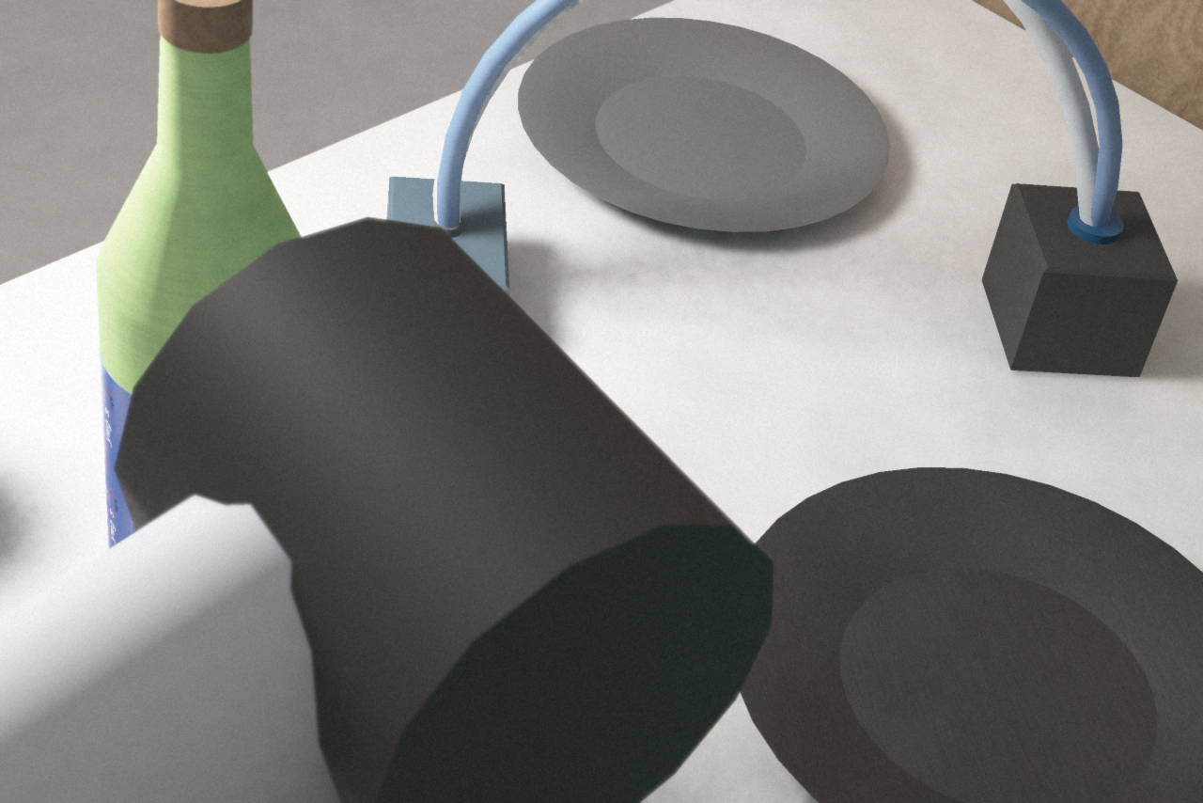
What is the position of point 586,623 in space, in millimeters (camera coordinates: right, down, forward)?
(-3, 40, 371)

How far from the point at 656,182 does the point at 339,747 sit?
774mm

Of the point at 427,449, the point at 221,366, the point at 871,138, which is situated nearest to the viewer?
the point at 427,449

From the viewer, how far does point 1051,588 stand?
923 mm

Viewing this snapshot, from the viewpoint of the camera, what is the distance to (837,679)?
34.04 inches

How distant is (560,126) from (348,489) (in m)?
0.779

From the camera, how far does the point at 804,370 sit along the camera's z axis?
1022mm

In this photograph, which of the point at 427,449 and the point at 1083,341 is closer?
the point at 427,449

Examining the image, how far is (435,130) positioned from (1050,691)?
1.551 ft

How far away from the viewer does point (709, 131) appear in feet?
3.818

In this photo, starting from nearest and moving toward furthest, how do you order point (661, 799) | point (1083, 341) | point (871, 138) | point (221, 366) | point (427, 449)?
point (427, 449) < point (221, 366) < point (661, 799) < point (1083, 341) < point (871, 138)

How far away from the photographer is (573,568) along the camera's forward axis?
35.7 cm

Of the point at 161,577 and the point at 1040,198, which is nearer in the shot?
the point at 161,577

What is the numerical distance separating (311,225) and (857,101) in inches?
13.14

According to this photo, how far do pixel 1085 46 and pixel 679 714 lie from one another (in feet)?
1.966

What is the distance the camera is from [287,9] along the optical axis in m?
2.977

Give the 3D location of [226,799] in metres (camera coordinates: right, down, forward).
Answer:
(-0.068, 0.072, 0.372)

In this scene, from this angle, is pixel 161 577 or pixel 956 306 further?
pixel 956 306

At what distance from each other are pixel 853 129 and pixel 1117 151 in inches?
8.51

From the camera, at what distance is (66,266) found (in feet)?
3.313

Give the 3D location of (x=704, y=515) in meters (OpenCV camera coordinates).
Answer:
(0.019, 0.021, 0.378)

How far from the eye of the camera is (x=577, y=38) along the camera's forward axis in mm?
1198

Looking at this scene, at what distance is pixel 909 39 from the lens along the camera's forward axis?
4.188ft
